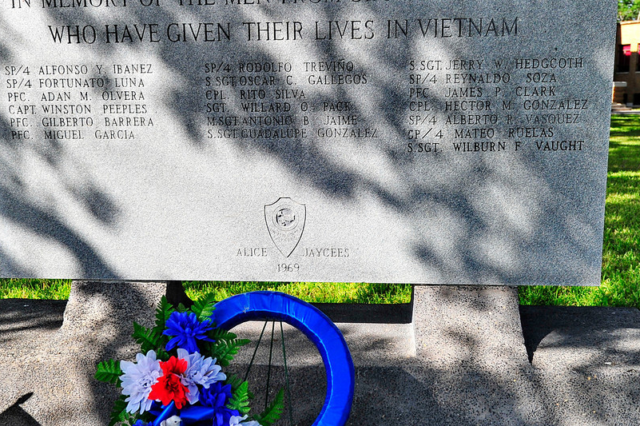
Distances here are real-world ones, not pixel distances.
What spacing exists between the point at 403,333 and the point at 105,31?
193 cm

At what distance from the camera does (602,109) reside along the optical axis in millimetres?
2852

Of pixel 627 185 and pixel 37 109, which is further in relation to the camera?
pixel 627 185

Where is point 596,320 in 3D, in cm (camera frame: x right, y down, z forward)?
(141, 55, 349)

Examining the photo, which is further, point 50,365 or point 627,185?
point 627,185

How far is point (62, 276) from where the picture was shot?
10.5 ft

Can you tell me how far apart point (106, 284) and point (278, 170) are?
3.26 ft

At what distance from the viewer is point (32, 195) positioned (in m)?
3.17

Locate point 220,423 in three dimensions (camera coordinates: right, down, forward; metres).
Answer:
(-0.34, 0.71, 2.30)

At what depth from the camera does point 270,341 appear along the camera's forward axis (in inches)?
124

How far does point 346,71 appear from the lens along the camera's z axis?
2947mm

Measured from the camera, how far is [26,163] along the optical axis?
10.3ft

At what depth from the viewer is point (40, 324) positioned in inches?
137

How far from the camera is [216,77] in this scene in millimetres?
3015

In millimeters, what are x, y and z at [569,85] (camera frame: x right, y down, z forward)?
(1038, -531, 2863)

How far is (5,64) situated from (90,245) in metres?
0.90

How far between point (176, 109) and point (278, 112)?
452 millimetres

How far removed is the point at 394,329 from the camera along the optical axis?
335cm

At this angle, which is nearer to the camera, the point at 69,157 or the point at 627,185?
the point at 69,157

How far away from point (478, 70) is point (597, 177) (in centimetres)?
67

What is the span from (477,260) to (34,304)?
8.00 ft
